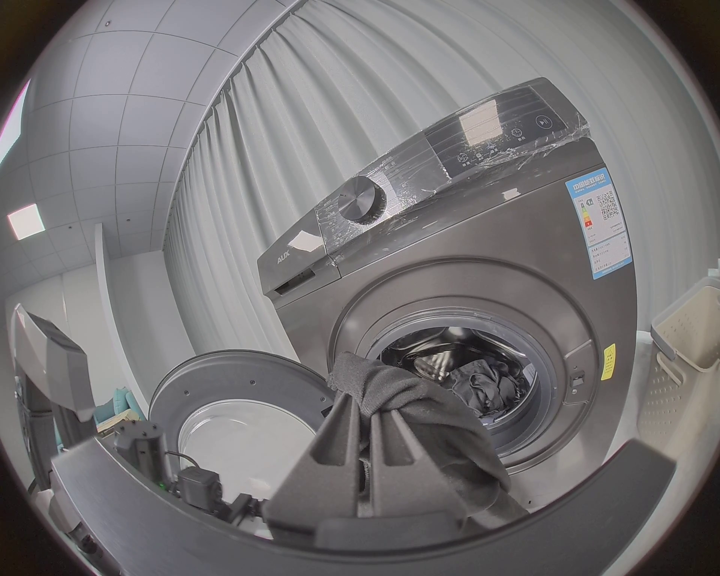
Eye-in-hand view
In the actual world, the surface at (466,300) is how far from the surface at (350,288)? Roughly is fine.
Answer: 166 mm
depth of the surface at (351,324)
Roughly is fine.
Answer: 325 mm
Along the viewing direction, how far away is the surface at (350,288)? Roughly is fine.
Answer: 296 mm
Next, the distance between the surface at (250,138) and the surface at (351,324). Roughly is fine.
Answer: 1502 mm
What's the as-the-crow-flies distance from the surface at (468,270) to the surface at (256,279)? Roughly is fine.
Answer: 1323 mm
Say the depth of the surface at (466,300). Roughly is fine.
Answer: 227 mm
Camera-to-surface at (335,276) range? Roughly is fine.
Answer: 299 mm
